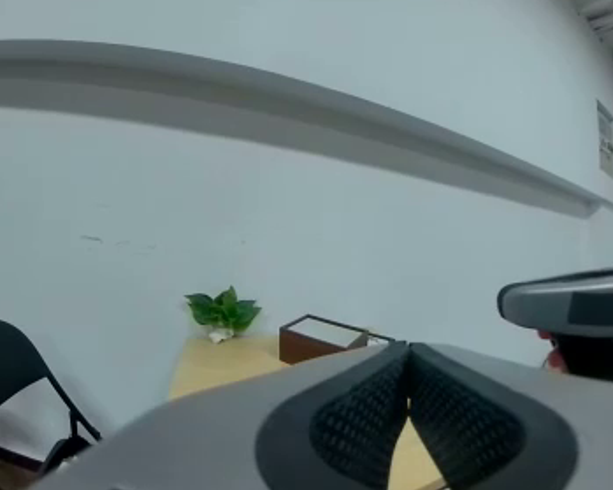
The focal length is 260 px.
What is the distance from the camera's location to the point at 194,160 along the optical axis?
2.651 feet

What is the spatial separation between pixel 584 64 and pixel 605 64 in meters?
0.678

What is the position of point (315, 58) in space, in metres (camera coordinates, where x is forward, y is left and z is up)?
(0.670, 0.009, 0.526)

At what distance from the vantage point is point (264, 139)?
832mm

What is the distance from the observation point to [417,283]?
98.7cm

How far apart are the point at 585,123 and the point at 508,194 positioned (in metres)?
0.951

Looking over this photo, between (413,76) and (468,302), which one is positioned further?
(468,302)

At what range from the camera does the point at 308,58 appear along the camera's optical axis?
66.6 cm

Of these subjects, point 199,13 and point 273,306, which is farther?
point 273,306

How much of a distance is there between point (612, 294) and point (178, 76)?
1.030m

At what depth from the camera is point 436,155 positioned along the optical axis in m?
0.939

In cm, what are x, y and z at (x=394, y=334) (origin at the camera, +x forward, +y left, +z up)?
(99.2, -32.5, -36.2)

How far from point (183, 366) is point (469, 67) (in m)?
1.381

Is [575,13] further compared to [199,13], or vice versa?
[575,13]

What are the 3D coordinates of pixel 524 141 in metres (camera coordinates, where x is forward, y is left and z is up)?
(0.848, -0.944, 0.465)

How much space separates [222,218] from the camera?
84.2 cm

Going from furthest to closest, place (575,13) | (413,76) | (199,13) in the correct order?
(575,13) > (413,76) > (199,13)

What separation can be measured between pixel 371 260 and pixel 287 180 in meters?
0.403

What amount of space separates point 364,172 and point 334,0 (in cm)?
59.4

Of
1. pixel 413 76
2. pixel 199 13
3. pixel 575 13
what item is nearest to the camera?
pixel 199 13

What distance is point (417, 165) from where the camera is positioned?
93.0 cm

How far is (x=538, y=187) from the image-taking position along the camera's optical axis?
1077 mm

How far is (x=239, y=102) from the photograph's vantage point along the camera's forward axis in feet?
2.636
